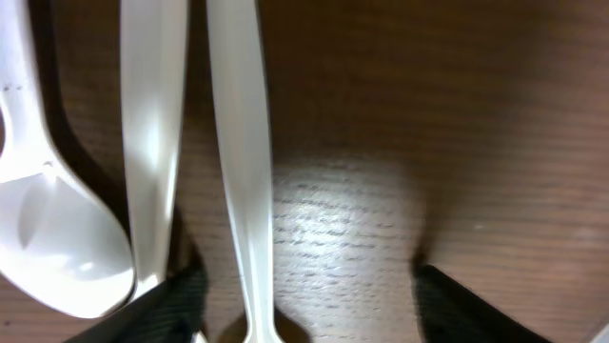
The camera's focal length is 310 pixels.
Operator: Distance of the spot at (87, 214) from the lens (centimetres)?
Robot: 7.6 cm or so.
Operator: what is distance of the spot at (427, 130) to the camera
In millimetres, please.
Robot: 73 mm, roughly.
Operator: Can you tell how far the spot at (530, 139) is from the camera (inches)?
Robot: It's 3.0 in away.
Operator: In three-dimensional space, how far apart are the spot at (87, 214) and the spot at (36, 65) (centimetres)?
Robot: Somewhere around 3.5 cm.
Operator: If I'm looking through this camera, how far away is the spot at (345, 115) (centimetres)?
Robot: I'd say 7.1 cm.
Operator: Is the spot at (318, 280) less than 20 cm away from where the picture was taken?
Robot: Yes.
